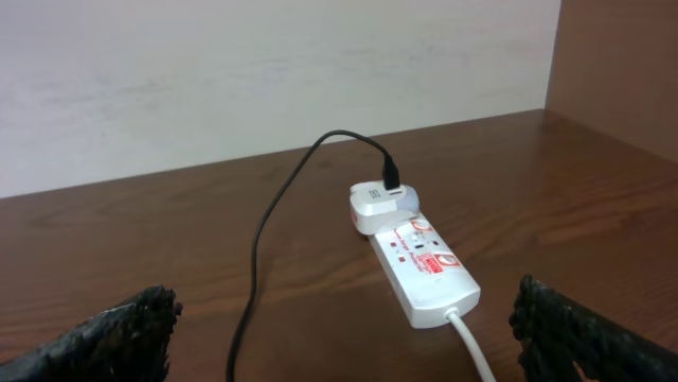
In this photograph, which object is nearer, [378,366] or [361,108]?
[378,366]

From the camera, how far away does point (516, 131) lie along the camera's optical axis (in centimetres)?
59.3

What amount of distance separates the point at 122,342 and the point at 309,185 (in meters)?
0.42

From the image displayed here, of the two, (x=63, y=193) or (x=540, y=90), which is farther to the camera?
(x=540, y=90)

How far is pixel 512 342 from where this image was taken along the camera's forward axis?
258mm

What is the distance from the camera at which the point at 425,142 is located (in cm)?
58.7

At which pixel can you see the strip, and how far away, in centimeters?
(425, 270), 30.0 centimeters

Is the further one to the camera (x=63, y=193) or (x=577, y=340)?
(x=63, y=193)

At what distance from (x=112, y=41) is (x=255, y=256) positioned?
0.38m

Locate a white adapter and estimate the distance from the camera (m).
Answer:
[378, 204], 0.345 m

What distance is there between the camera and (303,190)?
48.3cm

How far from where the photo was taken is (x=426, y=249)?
12.63 inches

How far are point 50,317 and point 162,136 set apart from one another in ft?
1.04

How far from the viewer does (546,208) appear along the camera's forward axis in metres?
0.40

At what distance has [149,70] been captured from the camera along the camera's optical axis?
514 millimetres

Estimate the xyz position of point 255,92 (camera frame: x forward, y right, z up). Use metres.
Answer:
(0.561, -0.130, 0.158)

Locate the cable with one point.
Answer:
[254, 255]

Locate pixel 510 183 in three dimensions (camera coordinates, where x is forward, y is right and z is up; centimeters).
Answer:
(45.5, 23.2, 0.9)

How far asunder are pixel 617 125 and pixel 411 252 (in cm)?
45.9

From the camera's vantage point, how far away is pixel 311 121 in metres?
0.60
